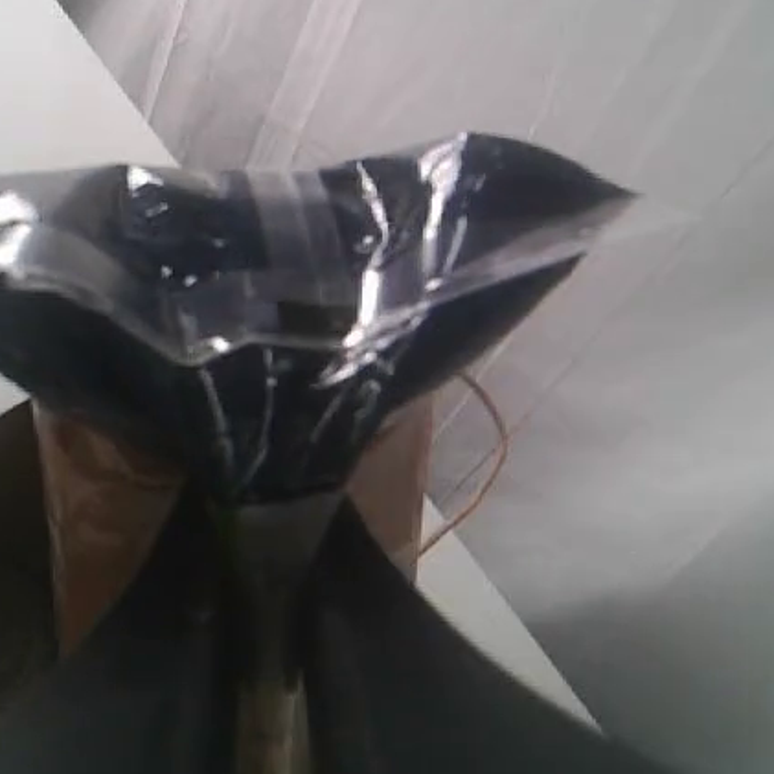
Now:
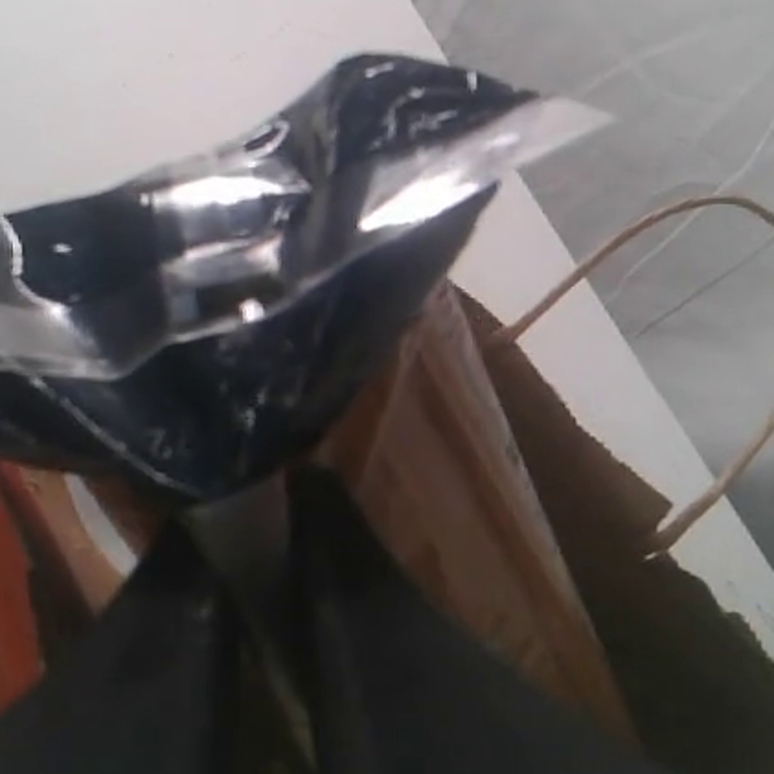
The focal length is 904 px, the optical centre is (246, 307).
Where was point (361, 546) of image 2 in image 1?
on the gripper
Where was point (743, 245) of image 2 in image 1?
[518, 410]
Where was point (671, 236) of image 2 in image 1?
[462, 406]
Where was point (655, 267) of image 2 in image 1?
[454, 435]
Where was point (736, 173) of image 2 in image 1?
[502, 349]
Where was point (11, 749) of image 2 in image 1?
on the gripper
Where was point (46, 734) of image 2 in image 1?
on the gripper
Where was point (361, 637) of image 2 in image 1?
on the gripper
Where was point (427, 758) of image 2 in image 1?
on the gripper
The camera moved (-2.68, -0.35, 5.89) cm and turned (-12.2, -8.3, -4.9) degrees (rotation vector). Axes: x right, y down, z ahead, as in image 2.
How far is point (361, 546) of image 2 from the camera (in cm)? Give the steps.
Match in image 1: it moves with the camera, so can't triangulate
Depth by eye ≈ 9.6 cm
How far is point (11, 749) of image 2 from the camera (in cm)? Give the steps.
Match in image 1: it moves with the camera, so can't triangulate
Depth by eye ≈ 6.3 cm
